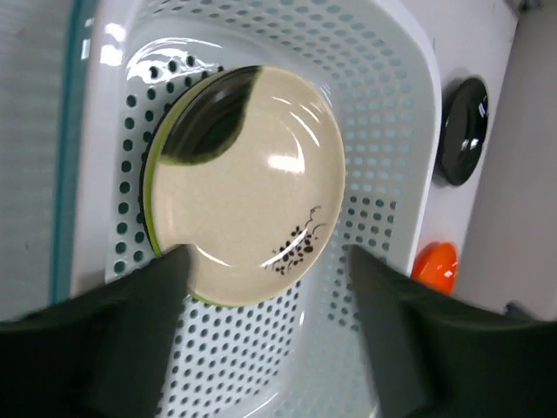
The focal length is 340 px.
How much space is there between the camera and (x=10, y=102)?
0.507ft

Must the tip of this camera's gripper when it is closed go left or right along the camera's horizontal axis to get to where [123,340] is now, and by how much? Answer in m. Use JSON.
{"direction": "left", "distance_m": 0.034}

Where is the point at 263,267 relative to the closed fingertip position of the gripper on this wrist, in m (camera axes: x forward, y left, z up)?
(0.095, 0.007, -0.022)

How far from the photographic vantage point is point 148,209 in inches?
6.90

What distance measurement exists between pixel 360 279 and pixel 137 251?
14.1 cm

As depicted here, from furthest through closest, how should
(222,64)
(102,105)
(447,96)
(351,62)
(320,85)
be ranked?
(447,96)
(320,85)
(351,62)
(222,64)
(102,105)

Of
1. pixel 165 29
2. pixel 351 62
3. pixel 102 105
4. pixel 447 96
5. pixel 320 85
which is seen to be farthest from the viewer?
pixel 447 96

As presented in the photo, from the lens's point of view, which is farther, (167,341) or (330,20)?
(330,20)

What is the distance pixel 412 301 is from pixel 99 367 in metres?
0.074

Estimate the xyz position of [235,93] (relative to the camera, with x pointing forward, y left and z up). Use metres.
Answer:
(0.191, 0.026, 0.067)

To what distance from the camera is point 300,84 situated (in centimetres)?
21.6

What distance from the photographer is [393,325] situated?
0.088m

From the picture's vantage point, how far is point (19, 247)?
0.170 metres

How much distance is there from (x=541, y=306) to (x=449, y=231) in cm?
23.4

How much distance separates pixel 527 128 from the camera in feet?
1.969

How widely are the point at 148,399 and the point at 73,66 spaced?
3.99 inches

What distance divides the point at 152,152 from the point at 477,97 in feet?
1.545

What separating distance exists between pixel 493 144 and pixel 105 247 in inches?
28.02

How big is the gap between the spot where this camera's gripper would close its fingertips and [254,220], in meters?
0.090

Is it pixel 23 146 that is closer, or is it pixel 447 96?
pixel 23 146

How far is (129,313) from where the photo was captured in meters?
0.089

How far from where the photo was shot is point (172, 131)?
173 mm

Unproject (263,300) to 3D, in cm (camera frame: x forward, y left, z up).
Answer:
(23.5, 1.2, -5.9)

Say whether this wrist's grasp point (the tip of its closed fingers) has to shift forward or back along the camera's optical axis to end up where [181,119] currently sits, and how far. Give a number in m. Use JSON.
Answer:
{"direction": "forward", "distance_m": 0.026}

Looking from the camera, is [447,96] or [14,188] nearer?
[14,188]

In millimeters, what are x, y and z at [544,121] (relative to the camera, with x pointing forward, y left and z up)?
(584, -457, 160)

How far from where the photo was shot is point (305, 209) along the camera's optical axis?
10.34 inches
